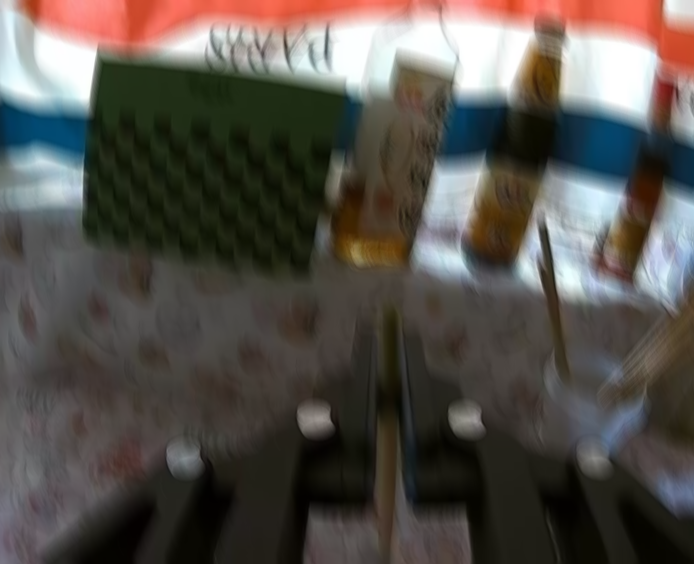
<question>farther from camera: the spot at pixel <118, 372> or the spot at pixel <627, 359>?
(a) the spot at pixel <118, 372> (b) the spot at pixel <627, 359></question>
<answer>b</answer>
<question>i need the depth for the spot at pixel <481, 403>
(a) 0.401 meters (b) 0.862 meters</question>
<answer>a</answer>
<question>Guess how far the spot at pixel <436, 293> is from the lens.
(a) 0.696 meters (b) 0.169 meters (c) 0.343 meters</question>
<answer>c</answer>
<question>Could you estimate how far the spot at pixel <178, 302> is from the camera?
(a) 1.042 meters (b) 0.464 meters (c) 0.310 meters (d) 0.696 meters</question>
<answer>c</answer>
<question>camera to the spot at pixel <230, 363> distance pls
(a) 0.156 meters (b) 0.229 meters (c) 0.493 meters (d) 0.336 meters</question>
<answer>d</answer>
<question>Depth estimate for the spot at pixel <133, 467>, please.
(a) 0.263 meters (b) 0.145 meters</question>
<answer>a</answer>
